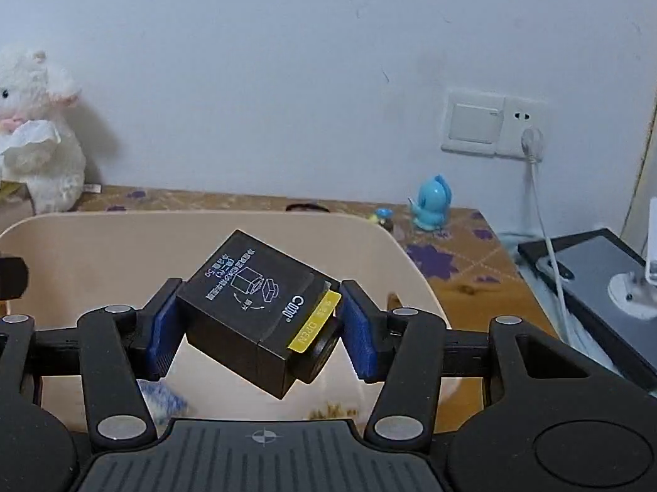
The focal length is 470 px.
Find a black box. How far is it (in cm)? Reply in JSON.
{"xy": [250, 298], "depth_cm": 12.0}
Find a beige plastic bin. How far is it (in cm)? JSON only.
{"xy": [86, 262], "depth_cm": 36.4}
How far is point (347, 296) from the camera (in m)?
0.120
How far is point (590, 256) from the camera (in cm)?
57.8
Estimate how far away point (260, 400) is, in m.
0.332
